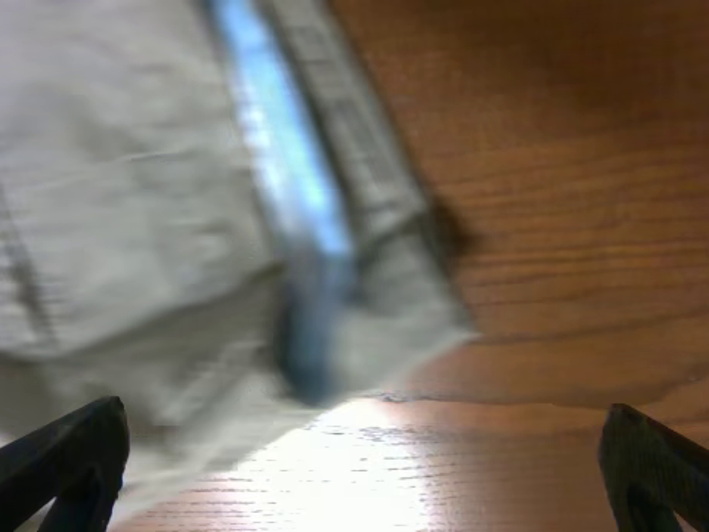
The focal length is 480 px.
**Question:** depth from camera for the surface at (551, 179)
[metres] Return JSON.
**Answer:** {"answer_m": 0.201}

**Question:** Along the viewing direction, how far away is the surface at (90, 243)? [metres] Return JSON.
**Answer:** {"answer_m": 0.219}

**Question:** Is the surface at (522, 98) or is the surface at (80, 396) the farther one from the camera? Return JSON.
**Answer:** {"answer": "surface at (80, 396)"}

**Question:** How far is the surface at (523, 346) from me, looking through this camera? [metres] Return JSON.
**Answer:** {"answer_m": 0.216}

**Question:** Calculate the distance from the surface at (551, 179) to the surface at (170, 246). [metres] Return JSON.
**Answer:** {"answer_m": 0.169}

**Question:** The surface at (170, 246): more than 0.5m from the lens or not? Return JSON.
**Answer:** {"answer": false}

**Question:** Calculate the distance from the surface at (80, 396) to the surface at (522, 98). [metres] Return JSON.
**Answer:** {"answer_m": 0.245}

